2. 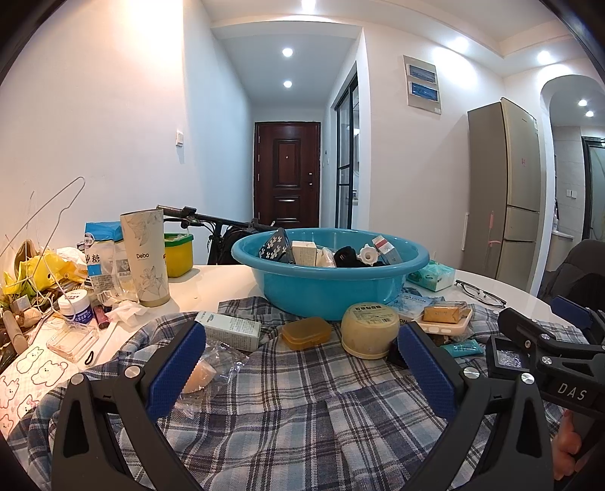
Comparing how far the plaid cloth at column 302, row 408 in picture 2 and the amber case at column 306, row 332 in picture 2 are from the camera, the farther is the amber case.
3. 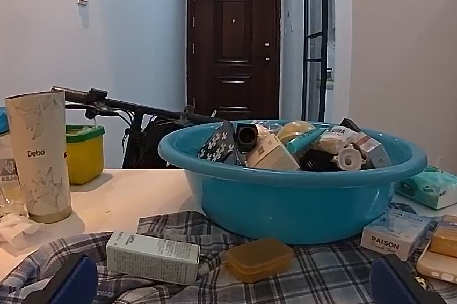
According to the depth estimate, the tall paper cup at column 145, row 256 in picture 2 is 32.4 centimeters from the camera.
